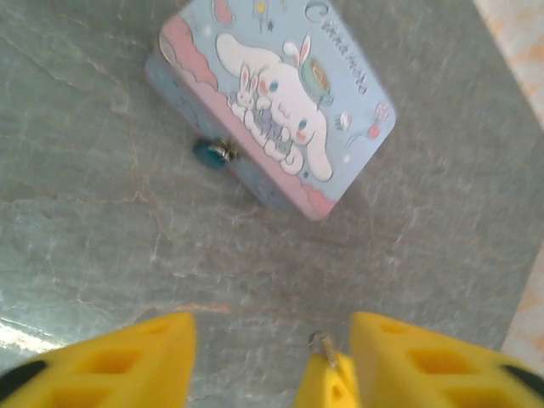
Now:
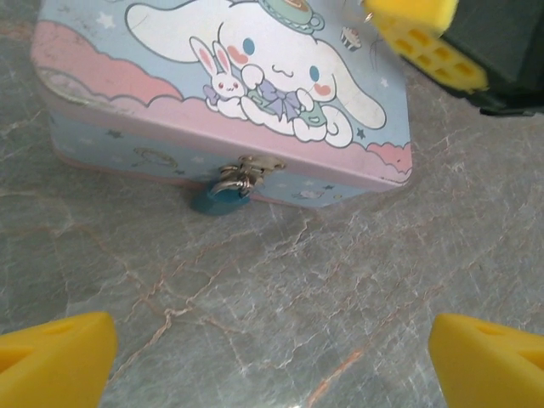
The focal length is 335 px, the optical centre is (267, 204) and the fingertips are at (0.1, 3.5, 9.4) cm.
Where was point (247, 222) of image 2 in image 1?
[218, 182]
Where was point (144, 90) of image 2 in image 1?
[201, 74]
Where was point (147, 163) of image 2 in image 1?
[184, 109]
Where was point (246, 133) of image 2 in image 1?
[237, 128]
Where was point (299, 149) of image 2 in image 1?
[261, 156]
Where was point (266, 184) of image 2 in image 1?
[240, 166]
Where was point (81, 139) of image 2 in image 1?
[158, 73]
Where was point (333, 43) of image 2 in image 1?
[328, 117]
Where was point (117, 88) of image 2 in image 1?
[189, 65]
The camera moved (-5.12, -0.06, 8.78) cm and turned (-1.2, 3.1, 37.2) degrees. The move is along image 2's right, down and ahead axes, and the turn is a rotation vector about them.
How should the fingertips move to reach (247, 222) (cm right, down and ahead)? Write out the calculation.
In image 1: (218, 182)
Lens distortion: small
With the camera's turn undone = (218, 182) rotated by (1.2, -3.1, -37.2) degrees = (195, 215)
Disparity in x = 195 - 247 = -52 px
Pixels from centre = 195 - 267 = -72 px
Depth = (focal length * move right - pixels from centre * move ahead) / disparity = (335 * (-5.12) - (-72) * 8.78) / (-52) = (-1715.2 - (-632.16)) / (-52) = -1083.04 / (-52) = 20.8 cm
Right of the camera = (x - centre x) * depth / focal length = (247 - 267) * 20.8 / 335 = -1.2 cm
Down from the camera = (y - centre y) * depth / focal length = (222 - 204) * 20.8 / 335 = 1.1 cm
From the fingertips = (right, down, depth) - fingertips = (-1.2, 1.1, 20.8) - (0.1, 3.5, 9.4) = (-1.3, -2.4, 11.4) cm
Would the fingertips close on that exact spot? no
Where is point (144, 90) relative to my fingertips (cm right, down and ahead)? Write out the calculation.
In image 1: (201, 74)
Lens distortion: small
With the camera's turn undone = (201, 74) rotated by (1.2, -3.1, -37.2) degrees = (113, 138)
Disparity in y = 138 - 90 = 48 px
Pixels from centre = 138 - 204 = -66 px
Depth = (focal length * move down - pixels from centre * move ahead) / disparity = (335 * (-0.06) - (-66) * 8.78) / 48 = (-20.1 - (-579.48)) / 48 = 559.38 / 48 = 11.7 cm
Right of the camera = (x - centre x) * depth / focal length = (144 - 267) * 11.7 / 335 = -4.3 cm
Down from the camera = (y - centre y) * depth / focal length = (90 - 204) * 11.7 / 335 = -4.0 cm
From the fingertips = (right, down, depth) - fingertips = (-4.3, -4.0, 11.7) - (0.1, 3.5, 9.4) = (-4.4, -7.5, 2.3) cm
Would the fingertips close on that exact spot? no
